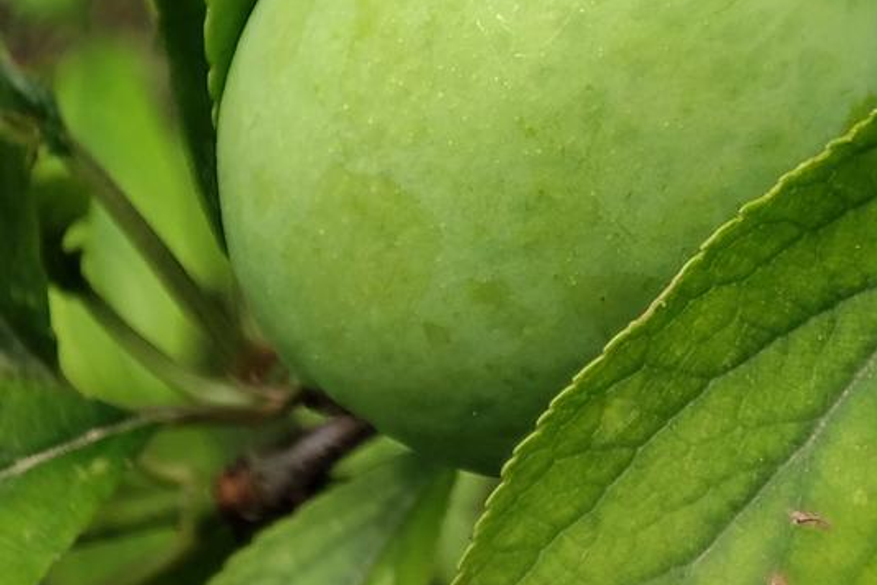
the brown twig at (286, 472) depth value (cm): 17.2
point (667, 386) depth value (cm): 12.3
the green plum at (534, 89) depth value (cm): 12.6
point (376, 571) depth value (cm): 16.1
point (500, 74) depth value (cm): 12.6
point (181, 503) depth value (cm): 18.2
